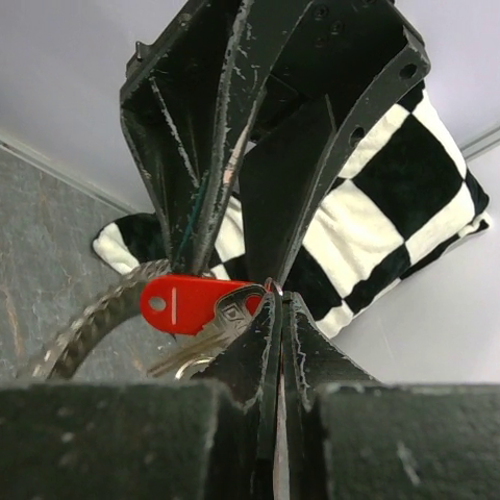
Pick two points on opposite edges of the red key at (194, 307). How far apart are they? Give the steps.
Physical size ≈ 2.1 cm
Endpoints: (192, 334), (197, 277)
Size in pixels = √((197 - 192)² + (334 - 277)²) = 57 px
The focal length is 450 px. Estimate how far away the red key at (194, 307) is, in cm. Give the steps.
Distance = focal length × physical size / size in pixels = 450 × 2.1 / 57 = 16.6 cm
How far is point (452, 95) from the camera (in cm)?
80.3
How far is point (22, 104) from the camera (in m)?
0.654
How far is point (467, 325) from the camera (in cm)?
79.8
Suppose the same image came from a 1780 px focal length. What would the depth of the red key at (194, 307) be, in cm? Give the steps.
Distance = focal length × physical size / size in pixels = 1780 × 2.1 / 57 = 65.6 cm
